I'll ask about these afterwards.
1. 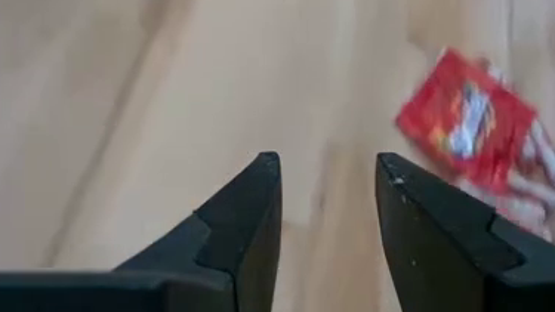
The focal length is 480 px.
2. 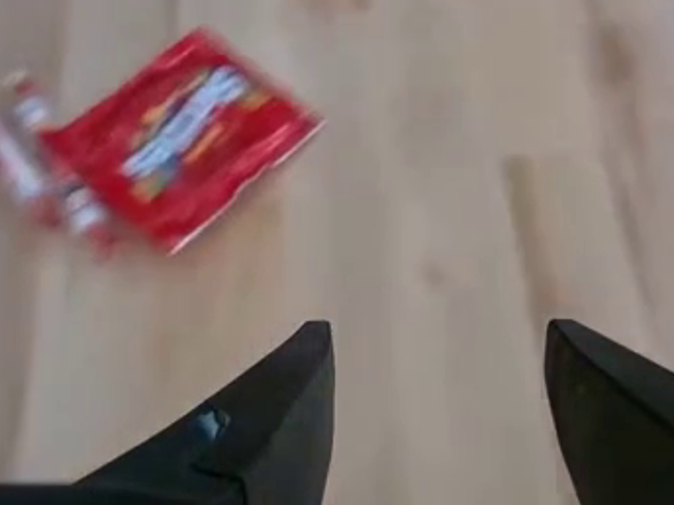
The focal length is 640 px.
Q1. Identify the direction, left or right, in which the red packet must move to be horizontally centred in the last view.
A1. right

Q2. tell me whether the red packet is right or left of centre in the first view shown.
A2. right

